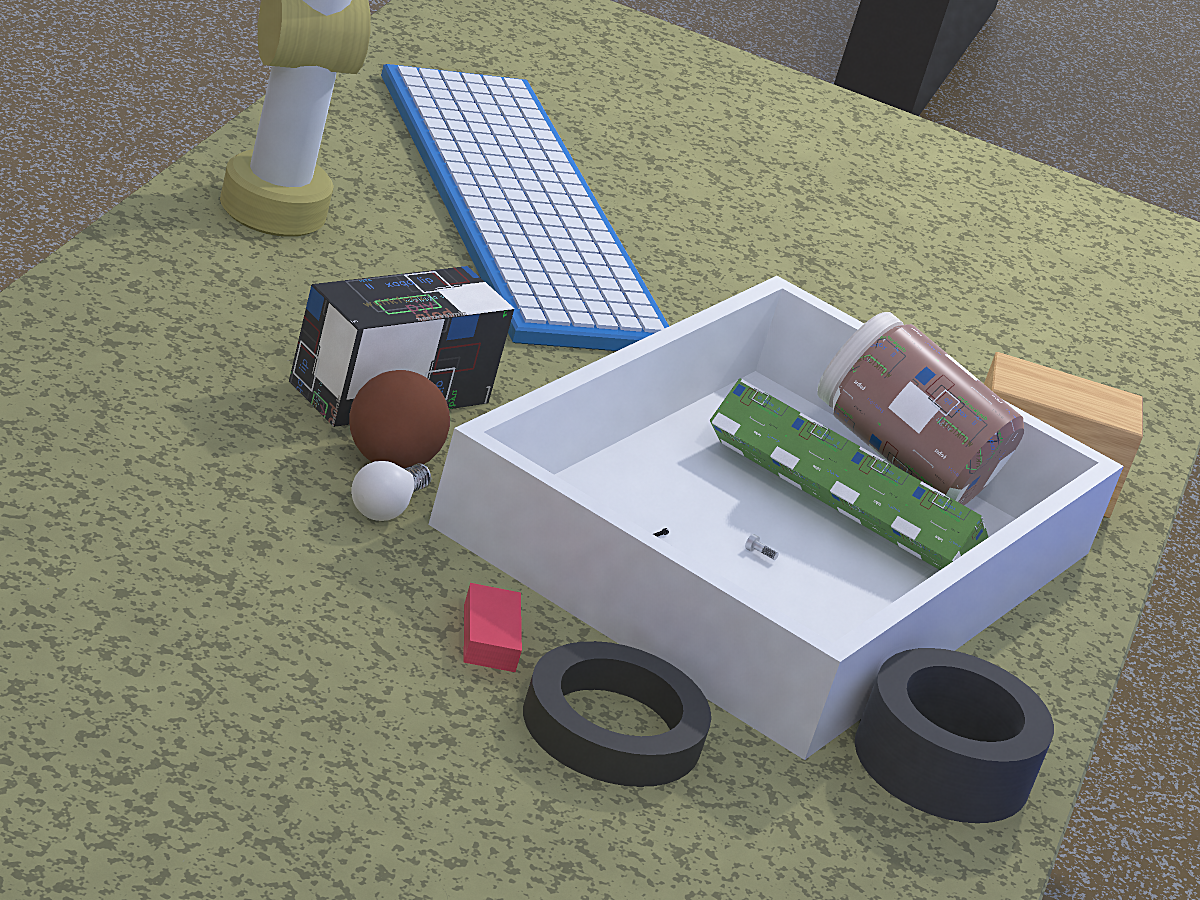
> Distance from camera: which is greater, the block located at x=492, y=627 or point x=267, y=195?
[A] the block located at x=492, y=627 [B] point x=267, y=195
[B] point x=267, y=195
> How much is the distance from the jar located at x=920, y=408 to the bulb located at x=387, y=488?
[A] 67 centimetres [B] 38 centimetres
[B] 38 centimetres
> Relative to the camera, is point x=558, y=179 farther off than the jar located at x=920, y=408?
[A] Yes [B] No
[A] Yes
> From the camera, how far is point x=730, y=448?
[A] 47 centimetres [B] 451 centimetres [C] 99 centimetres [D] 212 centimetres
[D] 212 centimetres
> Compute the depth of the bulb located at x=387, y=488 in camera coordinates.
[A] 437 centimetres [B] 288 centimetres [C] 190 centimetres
[C] 190 centimetres
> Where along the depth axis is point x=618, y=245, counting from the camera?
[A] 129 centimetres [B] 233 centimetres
[B] 233 centimetres
